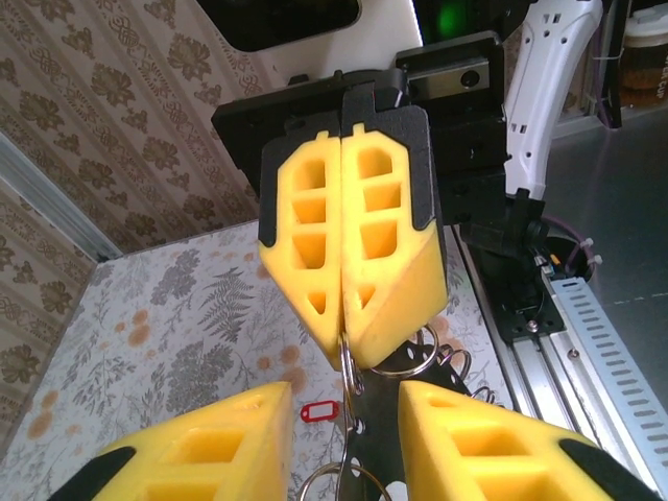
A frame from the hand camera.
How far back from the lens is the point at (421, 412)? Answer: It's roughly 7.4 centimeters from the lens.
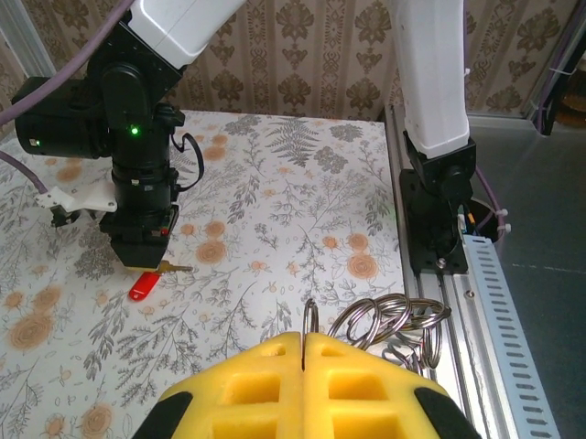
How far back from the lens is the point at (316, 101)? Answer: It's roughly 75.0 centimeters from the lens.
